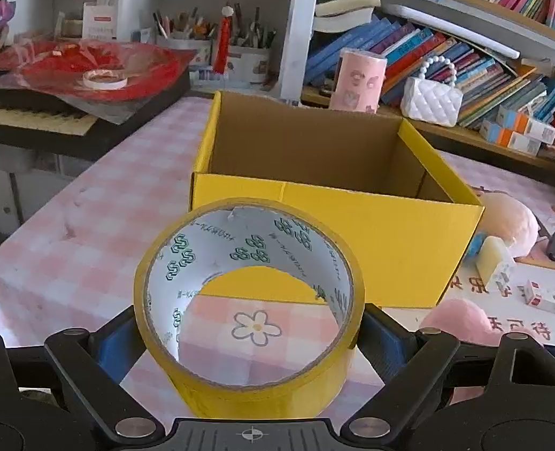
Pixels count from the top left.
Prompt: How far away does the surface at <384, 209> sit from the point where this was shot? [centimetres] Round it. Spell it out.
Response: thirty-one centimetres

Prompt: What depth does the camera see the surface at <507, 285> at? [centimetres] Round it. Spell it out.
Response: forty-three centimetres

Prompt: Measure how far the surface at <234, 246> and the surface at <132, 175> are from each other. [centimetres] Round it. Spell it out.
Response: thirty-eight centimetres

